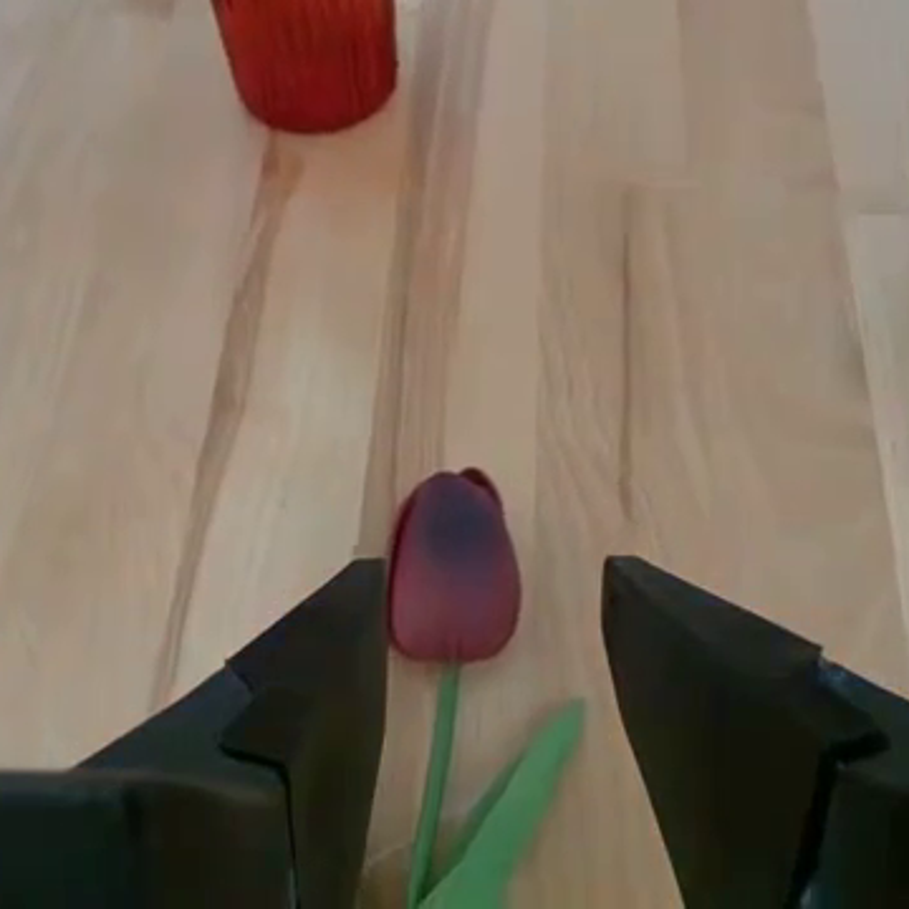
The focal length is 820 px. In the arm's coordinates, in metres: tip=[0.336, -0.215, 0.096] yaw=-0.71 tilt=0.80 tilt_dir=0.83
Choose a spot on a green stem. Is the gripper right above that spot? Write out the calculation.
Green stem: at (443, 741)
Where the gripper would land: (445, 721)
Gap right in the image ≈ 0.000 m
Gap up in the image ≈ -0.004 m
Image right, in the arm's axes = (cos(yaw), sin(yaw)) = (cos(-0.71), sin(-0.71)) = (0.758, -0.652)
Image up, in the arm's axes = (-sin(yaw), cos(yaw)) = (0.652, 0.758)
Move = gap right * image right + gap up * image up = 0.000 * (0.758, -0.652) + (-0.004) * (0.652, 0.758) = (-0.003, -0.003) m
Goal = tip + move = (0.336, -0.215) + (-0.003, -0.003) = (0.333, -0.218) m
Length of the move = sqrt((-0.003)^2 + (-0.003)^2) = 0.004 m
Lined up (within 0.02 m)? 0.004 < 0.02, so yes
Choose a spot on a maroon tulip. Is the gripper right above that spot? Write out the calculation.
Maroon tulip: at (453, 564)
Where the gripper would land: (445, 721)
Gap right in the image ≈ 0.000 m
Gap up in the image ≈ 0.030 m
Image right, in the arm's axes = (cos(yaw), sin(yaw)) = (cos(-0.71), sin(-0.71)) = (0.758, -0.652)
Image up, in the arm's axes = (-sin(yaw), cos(yaw)) = (0.652, 0.758)
Move = gap right * image right + gap up * image up = 0.000 * (0.758, -0.652) + 0.030 * (0.652, 0.758) = (0.020, 0.023) m
Goal = tip + move = (0.336, -0.215) + (0.020, 0.023) = (0.356, -0.192) m
Length of the move = sqrt(0.020^2 + 0.023^2) = 0.030 m
Lined up (within 0.02 m)? 0.030 >= 0.02, so no
